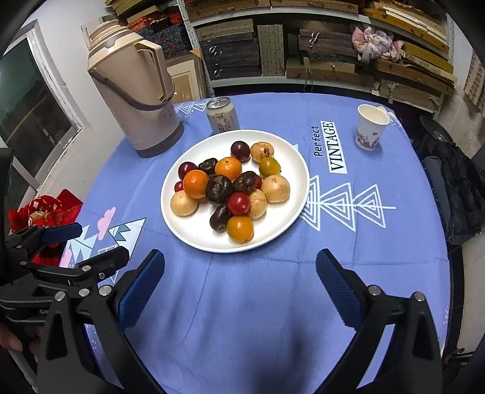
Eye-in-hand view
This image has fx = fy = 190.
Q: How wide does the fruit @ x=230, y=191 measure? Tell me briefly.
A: Something like 4.0cm.
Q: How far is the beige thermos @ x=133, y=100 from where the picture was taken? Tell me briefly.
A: Looks like 30.0cm.
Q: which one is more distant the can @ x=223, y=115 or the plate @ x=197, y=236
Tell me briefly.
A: The can is further away.
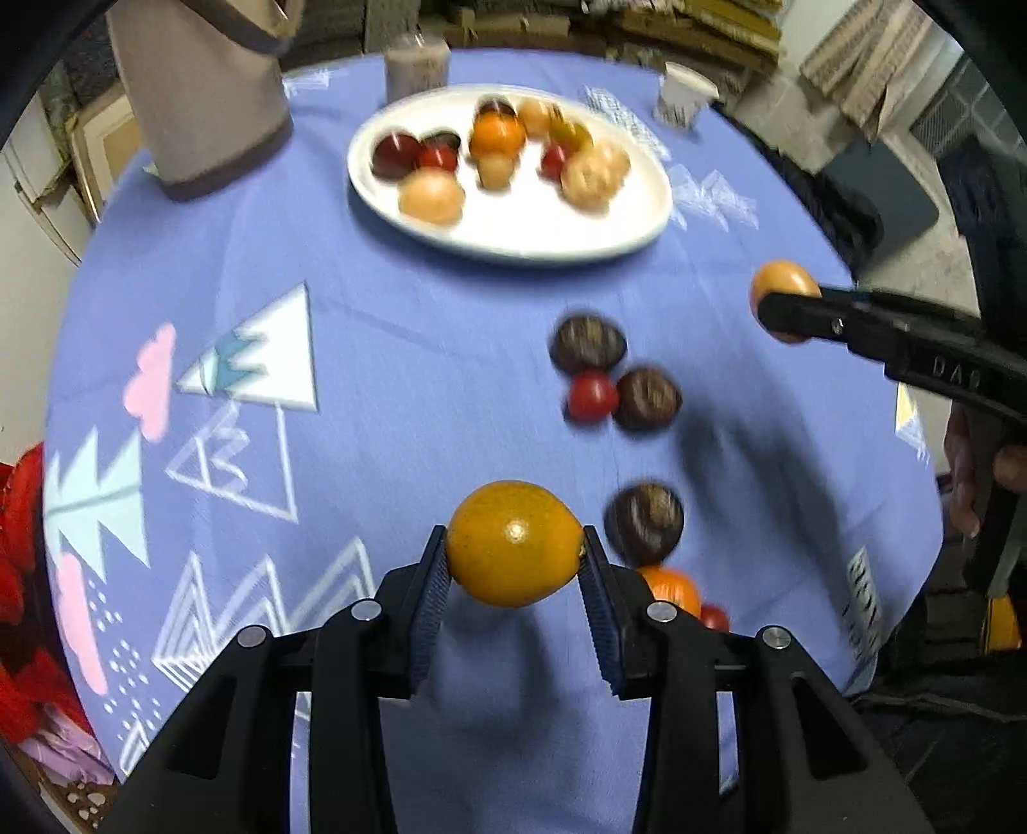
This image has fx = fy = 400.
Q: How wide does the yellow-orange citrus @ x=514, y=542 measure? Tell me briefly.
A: Something like 3.5cm.
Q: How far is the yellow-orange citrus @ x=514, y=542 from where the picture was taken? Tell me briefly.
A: Looks like 9.5cm.
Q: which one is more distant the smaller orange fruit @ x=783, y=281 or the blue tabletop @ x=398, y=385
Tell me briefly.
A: The blue tabletop is further away.
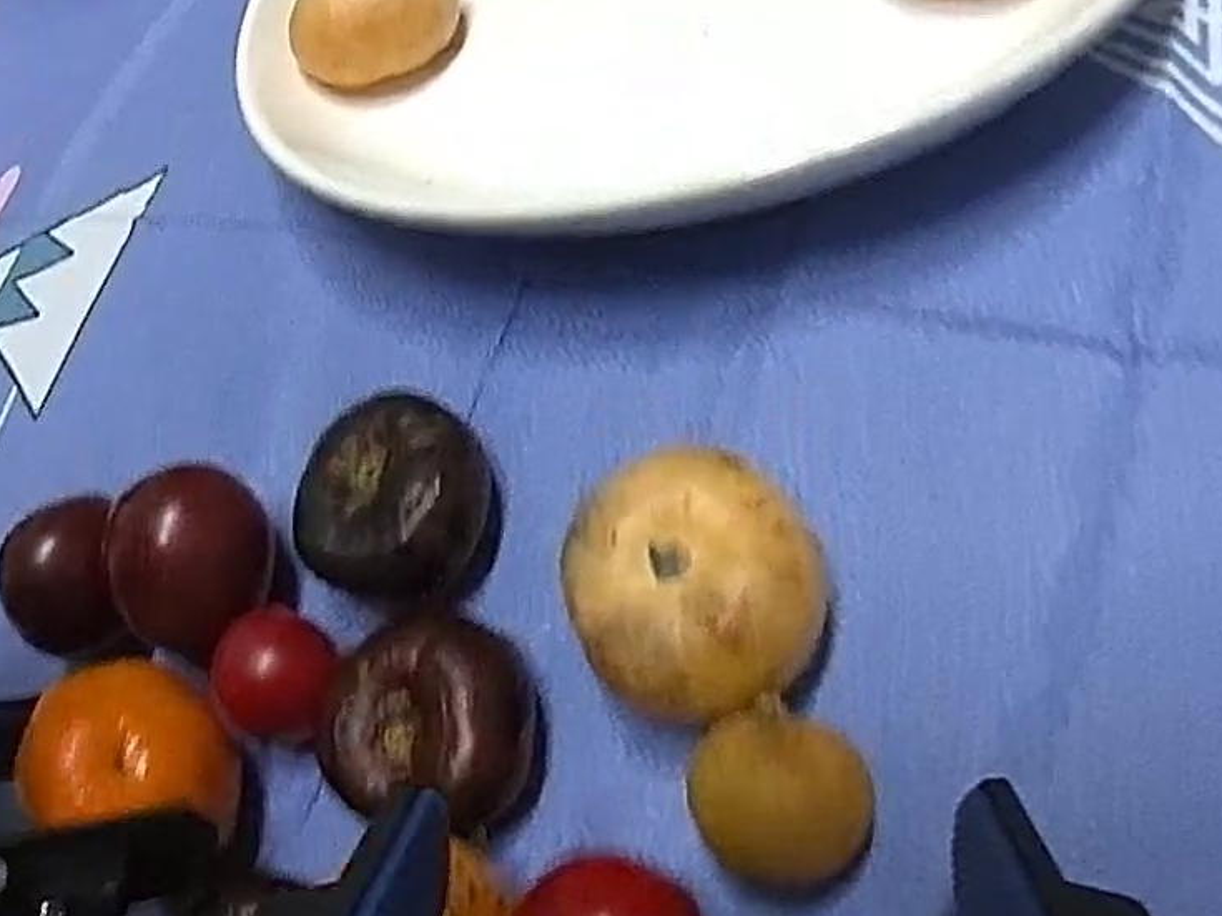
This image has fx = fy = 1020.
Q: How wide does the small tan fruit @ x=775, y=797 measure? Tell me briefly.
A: Something like 3.0cm.
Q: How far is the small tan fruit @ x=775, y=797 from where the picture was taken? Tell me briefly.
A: Looks like 14.6cm.
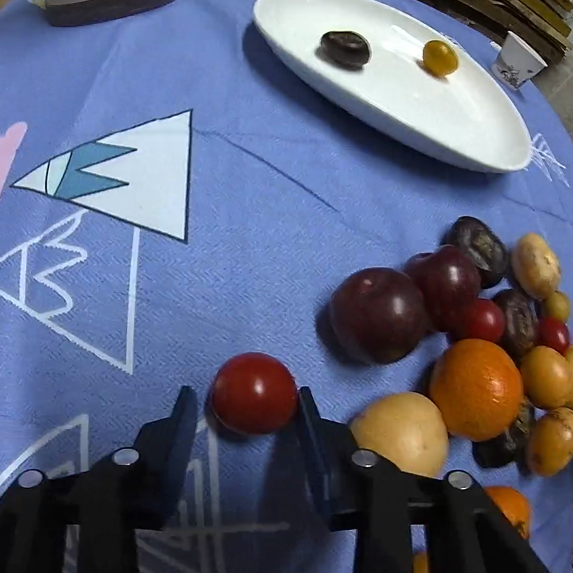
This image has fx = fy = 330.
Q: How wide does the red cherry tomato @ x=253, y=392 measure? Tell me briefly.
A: Something like 3.0cm.
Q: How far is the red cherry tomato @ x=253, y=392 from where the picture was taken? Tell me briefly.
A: Looks like 10.5cm.
